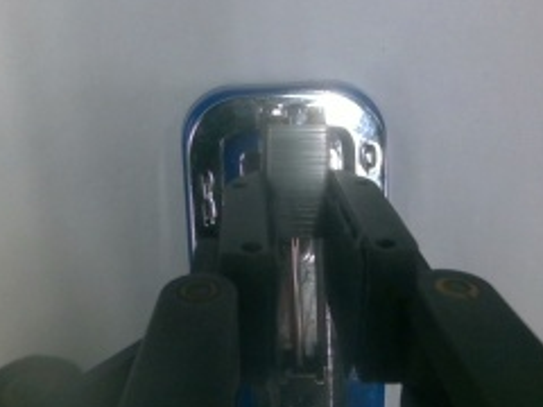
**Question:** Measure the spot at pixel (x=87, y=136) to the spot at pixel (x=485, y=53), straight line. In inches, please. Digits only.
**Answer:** 4.7

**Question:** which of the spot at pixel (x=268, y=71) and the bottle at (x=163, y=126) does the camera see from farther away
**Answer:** not in the image

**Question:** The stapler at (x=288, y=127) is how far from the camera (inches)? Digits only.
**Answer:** 3.9

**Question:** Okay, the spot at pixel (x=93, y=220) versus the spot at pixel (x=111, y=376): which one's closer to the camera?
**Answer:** spot at pixel (x=111, y=376)

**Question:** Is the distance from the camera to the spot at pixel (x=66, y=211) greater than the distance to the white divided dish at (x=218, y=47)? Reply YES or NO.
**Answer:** not in view

